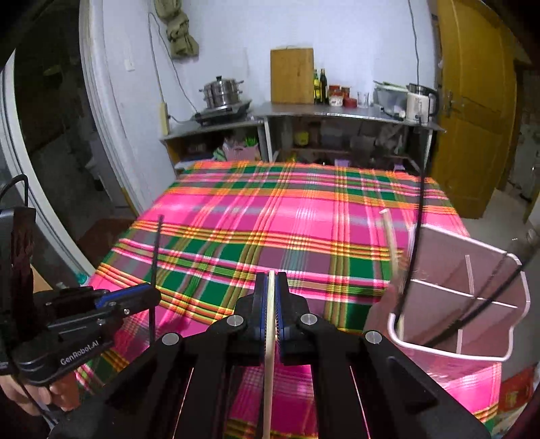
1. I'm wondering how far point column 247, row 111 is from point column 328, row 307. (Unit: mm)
1363 millimeters
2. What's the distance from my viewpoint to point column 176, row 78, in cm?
115.2 centimeters
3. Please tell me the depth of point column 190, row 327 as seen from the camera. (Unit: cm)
24.2 centimeters
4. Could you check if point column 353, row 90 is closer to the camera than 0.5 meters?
No
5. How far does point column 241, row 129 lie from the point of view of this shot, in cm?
118.3 centimeters
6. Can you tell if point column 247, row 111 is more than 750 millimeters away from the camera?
Yes
